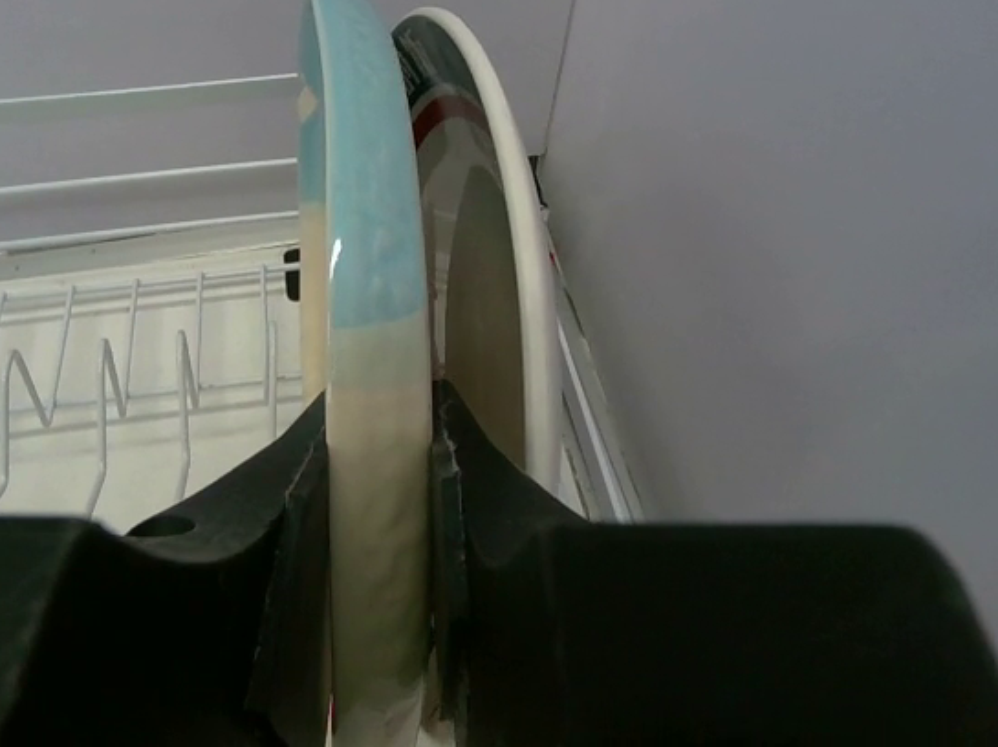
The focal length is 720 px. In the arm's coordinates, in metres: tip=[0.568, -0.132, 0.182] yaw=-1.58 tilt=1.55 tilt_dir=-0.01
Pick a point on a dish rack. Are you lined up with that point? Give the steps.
Dish rack: pixel (86, 372)
Spot straight below the gripper: (393, 398)
Offset right in the picture ≈ -0.150 m
Offset up in the picture ≈ 0.106 m
Picture right, in the arm's axes = (cos(yaw), sin(yaw)) = (cos(-1.58), sin(-1.58)) = (-0.009, -1.000)
Picture up, in the arm's axes = (-sin(yaw), cos(yaw)) = (1.000, -0.009)
Move = offset right × picture right + offset up × picture up = -0.150 × (-0.009, -1.000) + 0.106 × (1.000, -0.009) = (0.107, 0.149) m
New position = tip + move = (0.568, -0.132) + (0.107, 0.149) = (0.675, 0.017) m
Length of the move = √(0.107² + 0.149²) = 0.183 m
Lined up (within 0.02 m)? 0.183 ≥ 0.02, so no
